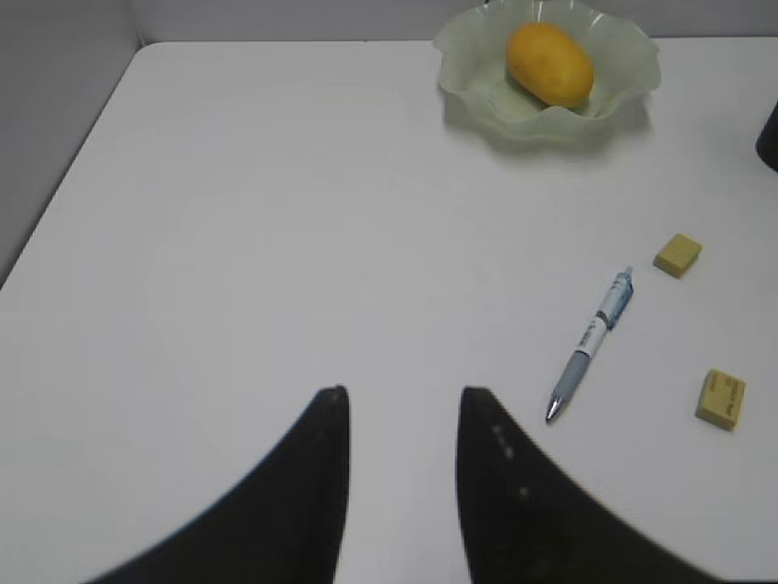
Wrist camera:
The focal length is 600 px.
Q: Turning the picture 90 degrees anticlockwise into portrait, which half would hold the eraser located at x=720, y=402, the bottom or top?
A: Top.
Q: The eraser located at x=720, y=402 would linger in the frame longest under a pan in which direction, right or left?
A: Right.
